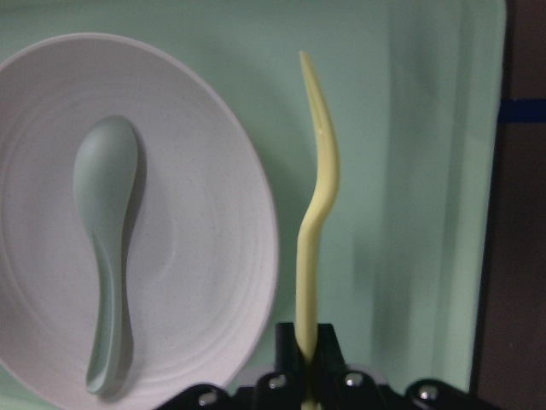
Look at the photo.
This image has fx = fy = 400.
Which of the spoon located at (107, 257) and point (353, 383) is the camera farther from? spoon located at (107, 257)
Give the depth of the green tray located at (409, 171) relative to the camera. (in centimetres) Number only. 17.9
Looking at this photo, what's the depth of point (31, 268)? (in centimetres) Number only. 23.4
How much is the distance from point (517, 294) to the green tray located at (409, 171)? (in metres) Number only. 0.072
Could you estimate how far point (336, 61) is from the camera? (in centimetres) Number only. 18.1
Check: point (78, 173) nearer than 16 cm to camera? no
